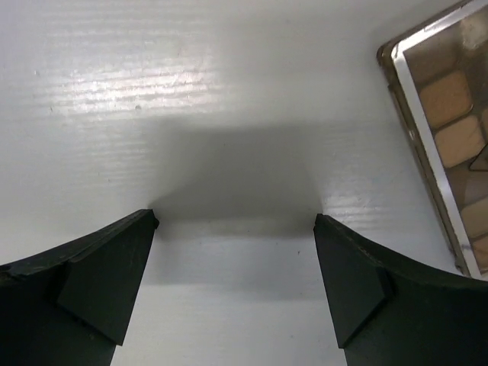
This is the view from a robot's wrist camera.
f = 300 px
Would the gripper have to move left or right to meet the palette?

right

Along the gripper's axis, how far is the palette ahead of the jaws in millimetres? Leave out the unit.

35

